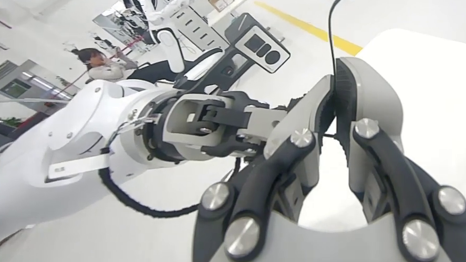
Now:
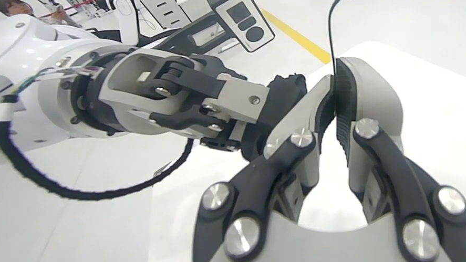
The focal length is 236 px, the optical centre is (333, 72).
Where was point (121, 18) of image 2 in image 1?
[166, 49]
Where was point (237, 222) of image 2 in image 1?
on the gripper
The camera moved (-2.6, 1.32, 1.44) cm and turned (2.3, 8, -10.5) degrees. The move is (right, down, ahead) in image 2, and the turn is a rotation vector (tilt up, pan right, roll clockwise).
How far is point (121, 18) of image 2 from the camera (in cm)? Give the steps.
In image 1: (166, 49)
Lens distortion: small
Corrected for the turn = (166, 49) rotated by (-2.3, -8, 10.5) degrees = (120, 20)
Shift in y = 20 - 18 = 2 px, too small to triangulate
Depth by eye ≈ 228.6 cm
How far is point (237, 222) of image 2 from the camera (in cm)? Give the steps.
In image 1: it moves with the camera, so can't triangulate
Depth by eye ≈ 6.0 cm
